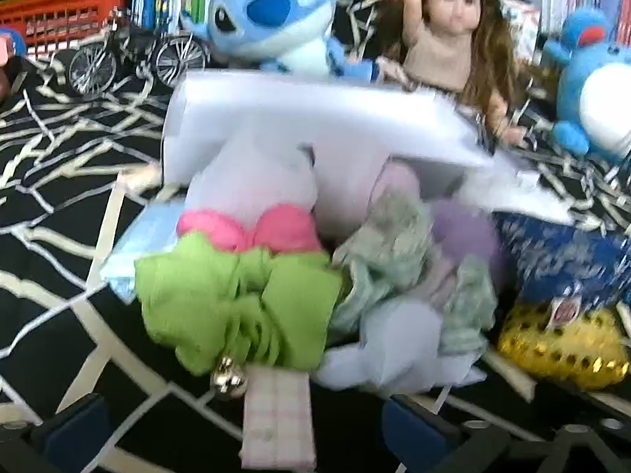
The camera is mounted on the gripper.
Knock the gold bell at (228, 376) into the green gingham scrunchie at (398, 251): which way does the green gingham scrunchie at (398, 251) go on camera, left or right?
right
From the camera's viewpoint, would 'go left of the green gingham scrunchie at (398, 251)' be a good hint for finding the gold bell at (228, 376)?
yes
